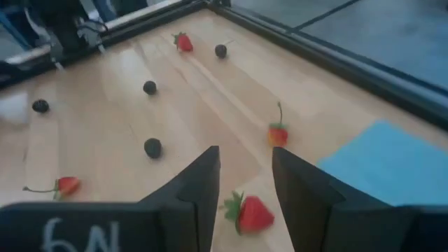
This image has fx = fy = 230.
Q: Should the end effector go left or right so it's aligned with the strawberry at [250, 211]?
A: right
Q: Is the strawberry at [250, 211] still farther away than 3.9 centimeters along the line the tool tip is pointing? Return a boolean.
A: true
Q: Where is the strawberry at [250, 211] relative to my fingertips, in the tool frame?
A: right by 1.3 centimeters, down by 8.8 centimeters, forward by 6.9 centimeters
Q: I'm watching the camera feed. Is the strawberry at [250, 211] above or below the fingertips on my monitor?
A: below
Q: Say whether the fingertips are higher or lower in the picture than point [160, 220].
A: higher
